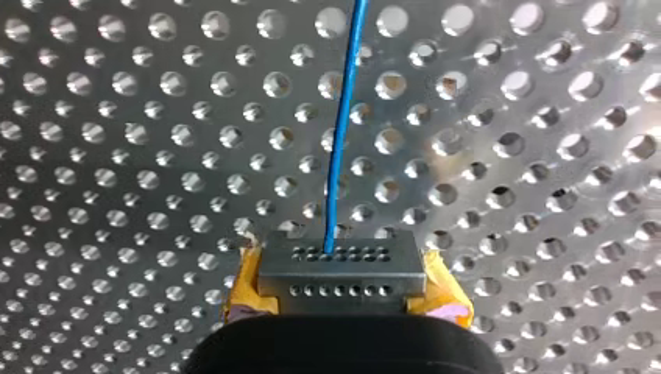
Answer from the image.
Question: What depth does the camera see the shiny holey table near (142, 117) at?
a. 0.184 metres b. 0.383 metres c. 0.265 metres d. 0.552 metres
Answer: a. 0.184 metres

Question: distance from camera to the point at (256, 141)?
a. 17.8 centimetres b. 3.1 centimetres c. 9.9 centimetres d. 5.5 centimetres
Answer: a. 17.8 centimetres

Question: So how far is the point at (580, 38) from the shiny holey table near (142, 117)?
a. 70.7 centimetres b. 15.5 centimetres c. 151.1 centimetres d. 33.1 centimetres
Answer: b. 15.5 centimetres

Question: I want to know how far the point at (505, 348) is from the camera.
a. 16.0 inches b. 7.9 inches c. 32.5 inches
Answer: b. 7.9 inches

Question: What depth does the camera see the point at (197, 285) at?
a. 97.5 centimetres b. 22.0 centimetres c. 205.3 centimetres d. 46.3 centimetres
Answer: b. 22.0 centimetres

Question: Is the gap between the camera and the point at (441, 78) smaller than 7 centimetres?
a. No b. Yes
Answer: a. No

